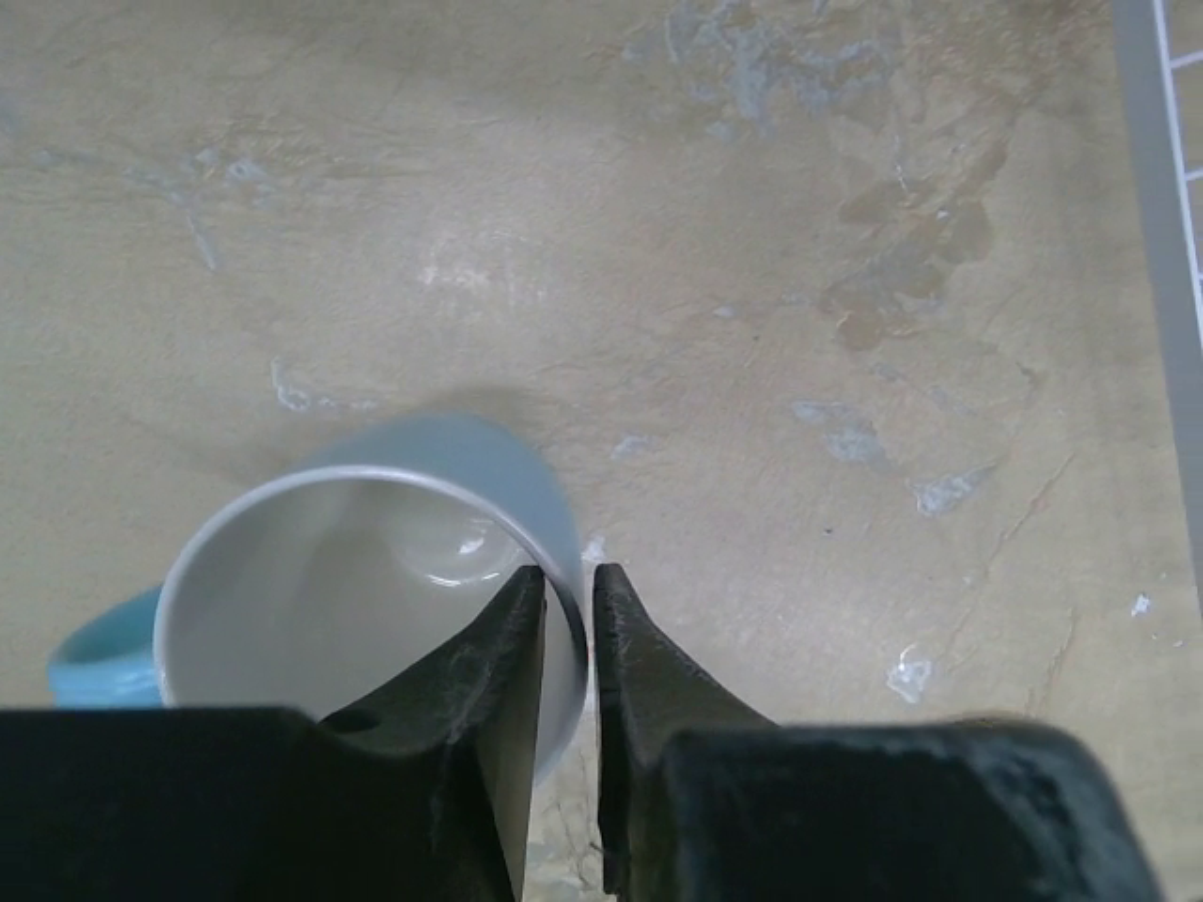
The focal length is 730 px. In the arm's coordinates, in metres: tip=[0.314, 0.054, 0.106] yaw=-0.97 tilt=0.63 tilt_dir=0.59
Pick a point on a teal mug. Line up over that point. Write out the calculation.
Teal mug: at (269, 639)
Where the gripper would land: (578, 477)
Error right in the image ≈ -0.071 m
Error up in the image ≈ -0.022 m
Image right, in the arm's axes = (cos(yaw), sin(yaw)) = (cos(-0.97), sin(-0.97)) = (0.565, -0.825)
Image up, in the arm's axes = (-sin(yaw), cos(yaw)) = (0.825, 0.565)
Move = error right × image right + error up × image up = -0.071 × (0.565, -0.825) + (-0.022) × (0.825, 0.565) = (-0.058, 0.046) m
Target = tip + move = (0.314, 0.054) + (-0.058, 0.046) = (0.256, 0.100) m
Length of the move = √((-0.058)² + 0.046²) = 0.074 m
Lined up to begin with (within 0.02 m)? 0.074 ≥ 0.02, so no
